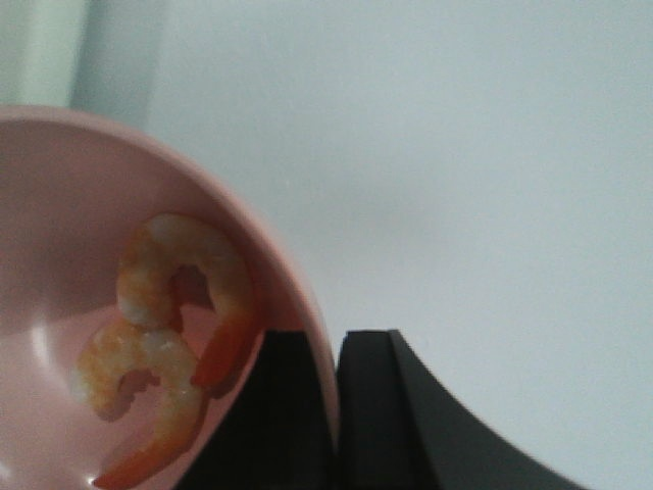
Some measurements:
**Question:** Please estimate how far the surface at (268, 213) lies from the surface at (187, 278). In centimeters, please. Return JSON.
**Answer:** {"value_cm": 8.2}

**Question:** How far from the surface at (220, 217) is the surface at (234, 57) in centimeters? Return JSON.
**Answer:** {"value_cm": 7.8}

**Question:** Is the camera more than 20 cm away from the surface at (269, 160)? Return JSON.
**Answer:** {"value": true}

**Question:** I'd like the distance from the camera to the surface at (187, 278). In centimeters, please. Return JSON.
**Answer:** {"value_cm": 16.4}

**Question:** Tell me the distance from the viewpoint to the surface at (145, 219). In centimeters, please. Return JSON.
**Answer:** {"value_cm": 15.6}

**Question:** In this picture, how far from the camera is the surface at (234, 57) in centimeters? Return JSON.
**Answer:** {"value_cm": 24.3}

